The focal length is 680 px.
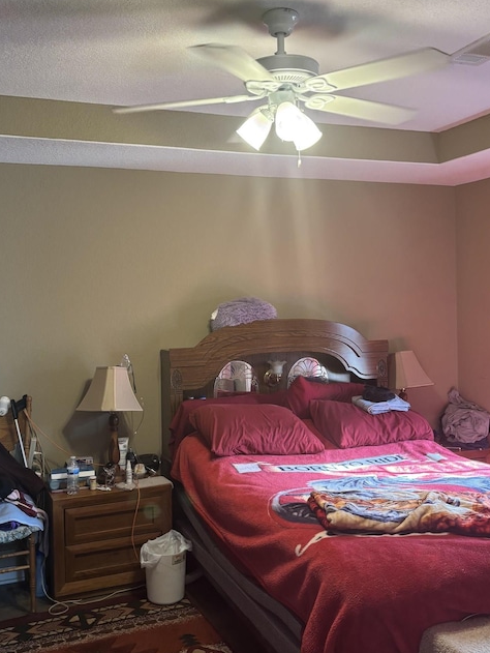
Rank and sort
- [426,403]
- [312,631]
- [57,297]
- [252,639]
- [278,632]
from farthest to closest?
[426,403] > [57,297] > [252,639] > [278,632] > [312,631]

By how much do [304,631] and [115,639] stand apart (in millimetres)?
1215

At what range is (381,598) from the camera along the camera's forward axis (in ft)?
6.91

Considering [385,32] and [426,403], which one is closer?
[385,32]

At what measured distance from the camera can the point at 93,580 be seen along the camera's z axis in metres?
3.51

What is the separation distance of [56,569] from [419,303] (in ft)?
9.60

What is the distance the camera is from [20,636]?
3108mm

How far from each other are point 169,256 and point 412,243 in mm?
1780

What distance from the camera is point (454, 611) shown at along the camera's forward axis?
7.01 feet

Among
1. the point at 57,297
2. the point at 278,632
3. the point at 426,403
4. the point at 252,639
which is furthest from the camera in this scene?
the point at 426,403

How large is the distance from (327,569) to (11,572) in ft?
6.84

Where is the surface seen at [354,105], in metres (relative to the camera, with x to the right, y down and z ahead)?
(0.43, -0.88, 2.71)

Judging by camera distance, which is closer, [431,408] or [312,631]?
[312,631]

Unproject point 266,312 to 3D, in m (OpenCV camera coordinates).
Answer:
(0.13, -0.09, 4.25)

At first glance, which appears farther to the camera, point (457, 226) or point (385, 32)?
point (457, 226)

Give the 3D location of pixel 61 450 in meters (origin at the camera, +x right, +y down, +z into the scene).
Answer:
(-1.04, 0.70, 3.88)

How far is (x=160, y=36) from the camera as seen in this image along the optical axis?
256 centimetres

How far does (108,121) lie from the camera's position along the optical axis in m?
3.40

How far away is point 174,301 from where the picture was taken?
416 cm

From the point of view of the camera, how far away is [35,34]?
2.48 meters

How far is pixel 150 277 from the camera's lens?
13.4ft

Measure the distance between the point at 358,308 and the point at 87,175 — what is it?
1985 millimetres

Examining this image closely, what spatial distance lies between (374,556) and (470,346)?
2.87 m
